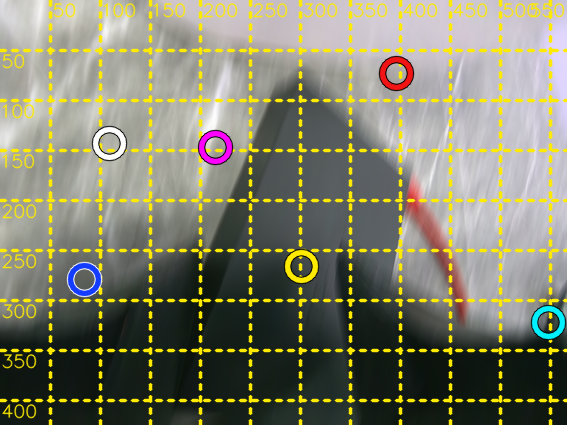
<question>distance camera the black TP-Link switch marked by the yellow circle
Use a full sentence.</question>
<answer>The picture puts the black TP-Link switch marked by the yellow circle at a depth of 15.7 cm.</answer>
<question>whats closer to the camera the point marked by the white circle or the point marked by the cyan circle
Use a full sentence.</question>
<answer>Depth-wise, of the point marked by the white circle and the point marked by the cyan circle, the nearer is the point marked by the white circle.</answer>
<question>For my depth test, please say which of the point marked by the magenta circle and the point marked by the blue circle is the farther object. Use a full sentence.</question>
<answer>Ranking the point marked by the magenta circle and the point marked by the blue circle by depth, the farther comes out as the point marked by the magenta circle.</answer>
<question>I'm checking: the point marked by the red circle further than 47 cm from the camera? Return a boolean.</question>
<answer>False</answer>
